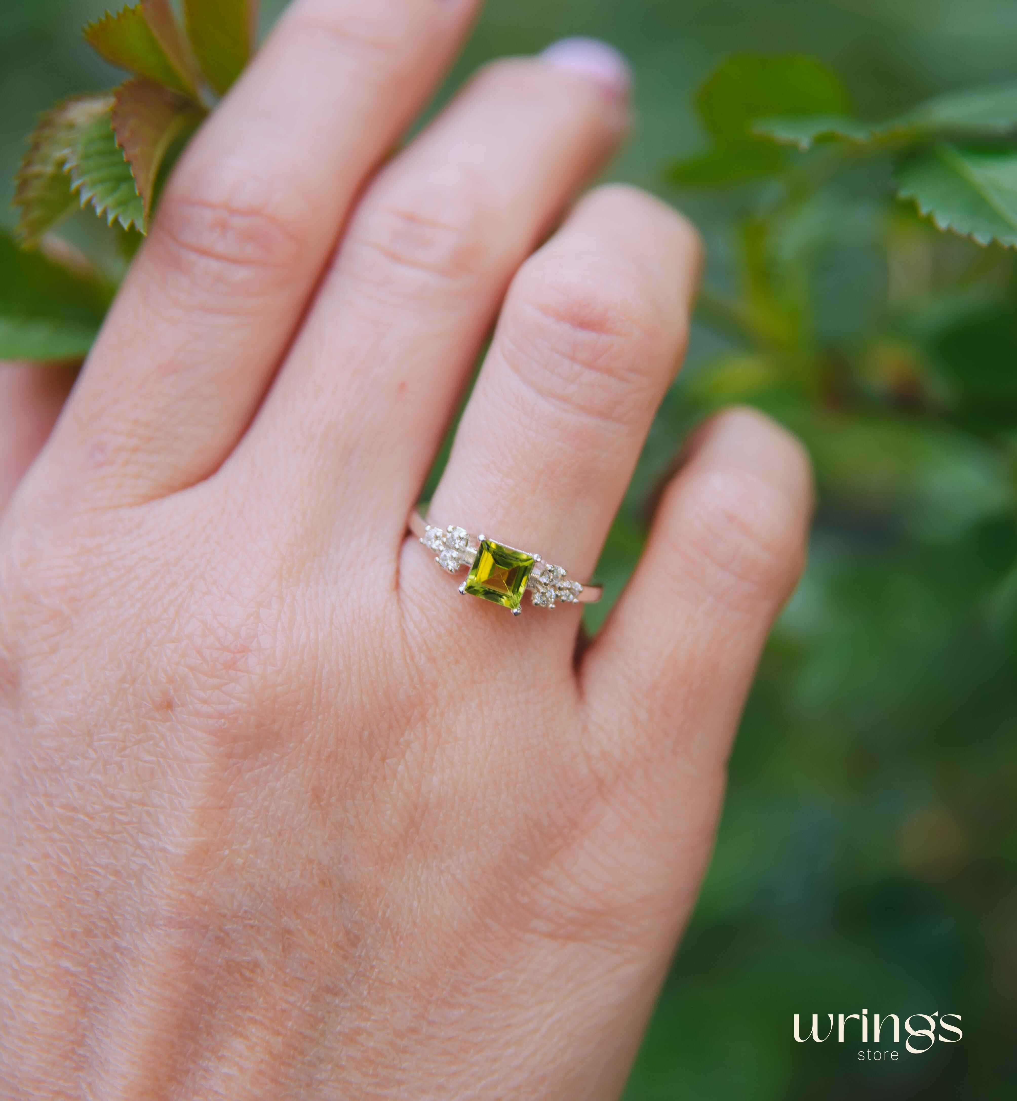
[INFO] straight-line distance the green leaf located at (x=748, y=104) to the silver ring located at (x=500, y=568): 60 millimeters
[INFO] the silver ring located at (x=500, y=568) span: 19 millimeters
[INFO] the square green gemstone distance from viewpoint: 132 millimeters
[INFO] range to the green leaf located at (x=748, y=104): 150 millimeters
